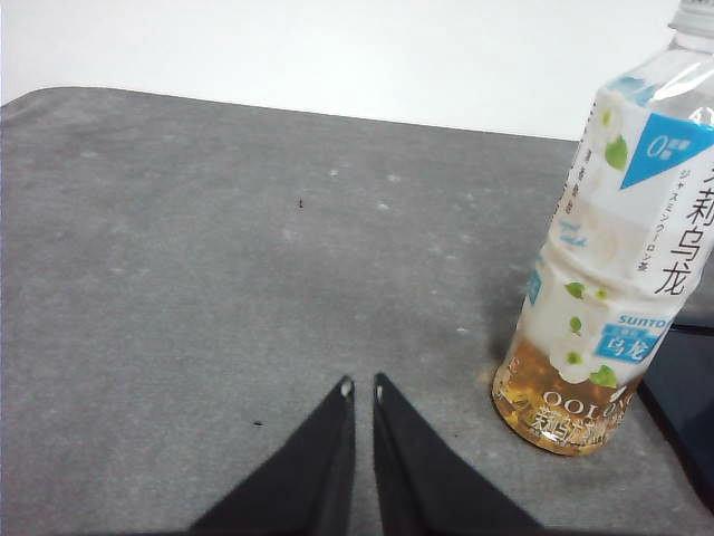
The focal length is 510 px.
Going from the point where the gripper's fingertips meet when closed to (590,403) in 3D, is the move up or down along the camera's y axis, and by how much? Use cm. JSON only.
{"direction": "down", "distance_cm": 3.3}

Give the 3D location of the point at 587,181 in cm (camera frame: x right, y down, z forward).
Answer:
(8.4, -3.3, 19.4)

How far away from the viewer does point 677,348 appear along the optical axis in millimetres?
341

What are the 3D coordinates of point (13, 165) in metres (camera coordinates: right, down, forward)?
(-0.313, -0.092, 0.452)

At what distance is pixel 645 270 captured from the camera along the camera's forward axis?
19.5 cm

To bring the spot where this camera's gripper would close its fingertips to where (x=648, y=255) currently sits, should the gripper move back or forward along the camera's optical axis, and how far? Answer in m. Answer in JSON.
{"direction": "forward", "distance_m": 0.068}

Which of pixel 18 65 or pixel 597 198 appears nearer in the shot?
pixel 597 198

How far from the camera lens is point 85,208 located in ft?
1.33

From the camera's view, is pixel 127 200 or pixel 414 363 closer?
pixel 414 363

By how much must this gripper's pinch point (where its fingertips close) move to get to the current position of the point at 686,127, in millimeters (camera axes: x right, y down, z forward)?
(106, -76, 45)

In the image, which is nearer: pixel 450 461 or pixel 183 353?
pixel 450 461

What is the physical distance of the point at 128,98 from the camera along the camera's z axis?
0.64 m

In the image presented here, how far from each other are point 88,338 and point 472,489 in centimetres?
27.4

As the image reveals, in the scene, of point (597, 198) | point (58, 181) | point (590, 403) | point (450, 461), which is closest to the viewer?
point (450, 461)

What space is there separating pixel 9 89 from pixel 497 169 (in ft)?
2.06

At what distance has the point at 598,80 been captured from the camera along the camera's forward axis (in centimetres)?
68.5

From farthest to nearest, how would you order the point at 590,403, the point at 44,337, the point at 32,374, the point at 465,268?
the point at 465,268, the point at 44,337, the point at 32,374, the point at 590,403

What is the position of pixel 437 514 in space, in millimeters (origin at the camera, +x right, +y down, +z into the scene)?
(10, 33, 69)

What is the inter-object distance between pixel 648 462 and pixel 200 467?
0.22 metres

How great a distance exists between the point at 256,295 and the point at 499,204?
11.10 inches

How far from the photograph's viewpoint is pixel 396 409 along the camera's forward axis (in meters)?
0.10

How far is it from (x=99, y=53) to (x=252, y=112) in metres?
0.20

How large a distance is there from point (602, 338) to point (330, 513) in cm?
16.6

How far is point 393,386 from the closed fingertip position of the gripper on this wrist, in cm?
1.5

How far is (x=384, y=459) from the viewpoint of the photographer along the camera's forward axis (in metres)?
0.10

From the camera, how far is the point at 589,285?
0.674 feet

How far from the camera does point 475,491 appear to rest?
0.241 feet
